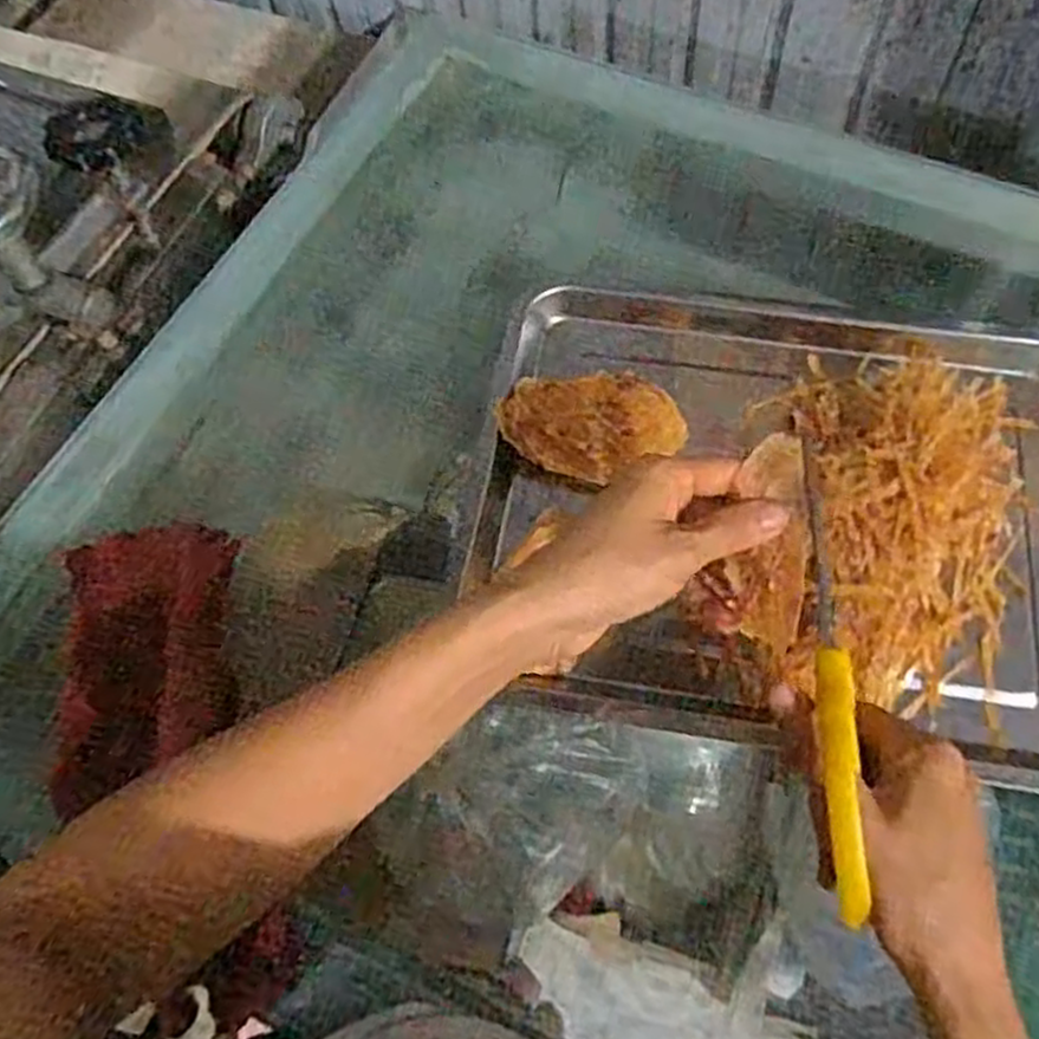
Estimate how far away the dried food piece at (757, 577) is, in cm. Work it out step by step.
Edge pixels: (796, 436), (722, 635)
Actual size ≈ 9.9 cm
Apparent size = √((796 − 722)² + (635 − 436)²) = 212 px
Focal length ≈ 880 px
Distance = focal length × actual size ÷ apparent size = 880 × 9.9 ÷ 212 = 41.1 cm
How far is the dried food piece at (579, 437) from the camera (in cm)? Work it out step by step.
Edge pixels: (500, 438), (686, 422)
Actual size ≈ 11.8 cm
Apparent size = √((686 − 500)² + (438 − 422)²) = 187 px
Distance = focal length × actual size ÷ apparent size = 880 × 11.8 ÷ 187 = 55.5 cm
